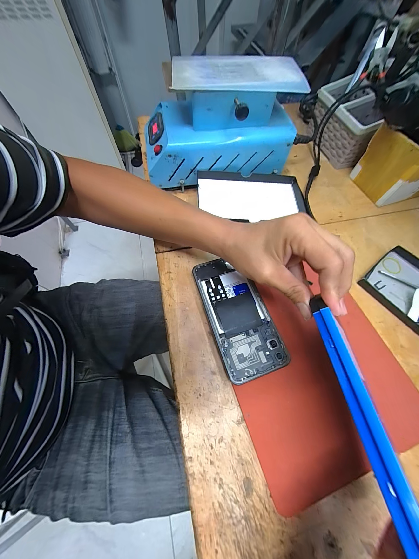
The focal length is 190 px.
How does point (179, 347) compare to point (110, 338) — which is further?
point (110, 338)

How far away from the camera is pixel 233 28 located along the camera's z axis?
33.94 inches

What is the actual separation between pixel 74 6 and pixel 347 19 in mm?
1178

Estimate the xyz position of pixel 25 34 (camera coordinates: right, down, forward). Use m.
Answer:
(-0.650, -0.867, 0.673)

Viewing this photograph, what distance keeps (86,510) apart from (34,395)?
204mm

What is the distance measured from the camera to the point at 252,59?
271 mm

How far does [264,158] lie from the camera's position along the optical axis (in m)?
0.325

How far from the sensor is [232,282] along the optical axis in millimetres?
263

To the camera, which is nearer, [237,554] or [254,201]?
[237,554]

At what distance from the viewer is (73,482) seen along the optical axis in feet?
0.941

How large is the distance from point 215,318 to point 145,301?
0.172 metres

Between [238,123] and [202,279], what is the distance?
0.799ft

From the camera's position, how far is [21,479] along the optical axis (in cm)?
28.2

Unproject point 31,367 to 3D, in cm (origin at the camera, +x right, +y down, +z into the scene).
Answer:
(-24.3, 12.0, 25.9)

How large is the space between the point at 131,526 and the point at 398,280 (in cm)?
110.8

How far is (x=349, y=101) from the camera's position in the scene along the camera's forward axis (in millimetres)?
334

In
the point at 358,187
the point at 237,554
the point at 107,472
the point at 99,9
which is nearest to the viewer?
the point at 237,554

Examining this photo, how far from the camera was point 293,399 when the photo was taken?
0.701 ft

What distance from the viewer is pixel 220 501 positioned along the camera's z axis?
7.14 inches

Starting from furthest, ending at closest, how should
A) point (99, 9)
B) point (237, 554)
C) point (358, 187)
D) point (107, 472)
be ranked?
point (99, 9) → point (358, 187) → point (107, 472) → point (237, 554)

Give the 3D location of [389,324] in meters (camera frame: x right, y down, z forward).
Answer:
(0.243, 0.060, 0.256)

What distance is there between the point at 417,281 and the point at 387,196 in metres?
0.152
